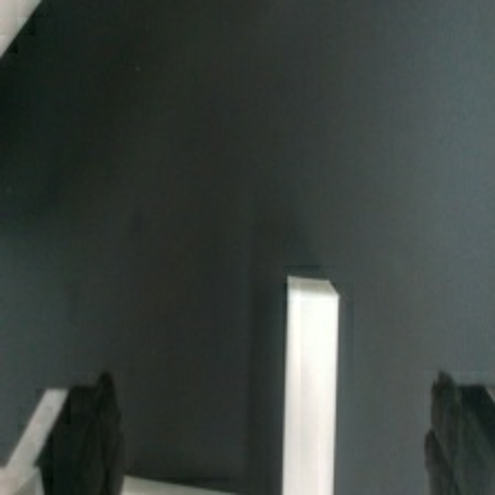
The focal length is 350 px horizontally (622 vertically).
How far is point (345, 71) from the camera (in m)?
0.173
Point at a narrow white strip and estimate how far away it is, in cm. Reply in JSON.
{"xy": [314, 387], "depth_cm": 15.0}
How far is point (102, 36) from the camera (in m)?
0.182
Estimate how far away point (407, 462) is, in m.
0.176
